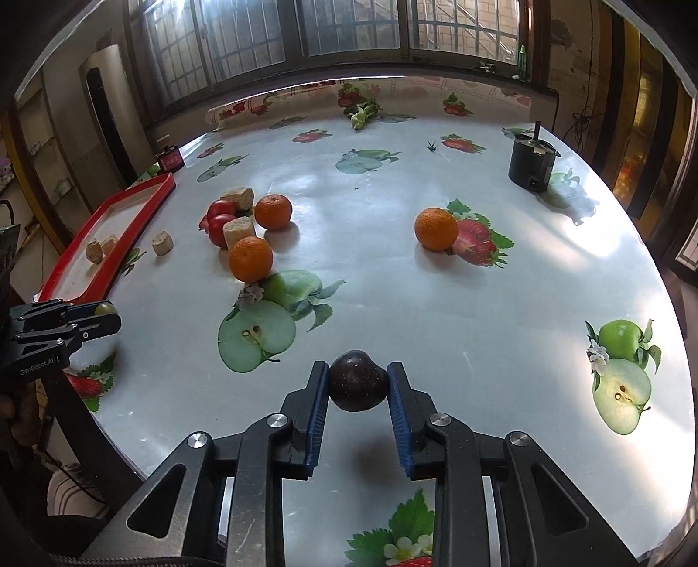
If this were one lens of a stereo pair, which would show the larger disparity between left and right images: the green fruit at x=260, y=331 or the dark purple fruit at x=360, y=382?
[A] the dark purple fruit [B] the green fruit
[A]
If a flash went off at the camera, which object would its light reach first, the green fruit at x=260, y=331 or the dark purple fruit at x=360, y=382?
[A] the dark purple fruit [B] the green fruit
[A]
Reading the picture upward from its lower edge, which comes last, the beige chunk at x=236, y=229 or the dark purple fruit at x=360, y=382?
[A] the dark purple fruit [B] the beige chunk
[B]
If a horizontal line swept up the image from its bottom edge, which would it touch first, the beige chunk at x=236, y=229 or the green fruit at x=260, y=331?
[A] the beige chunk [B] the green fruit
[B]
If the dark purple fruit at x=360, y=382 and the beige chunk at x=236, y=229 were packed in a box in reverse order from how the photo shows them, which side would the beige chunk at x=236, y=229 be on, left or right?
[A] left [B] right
[B]
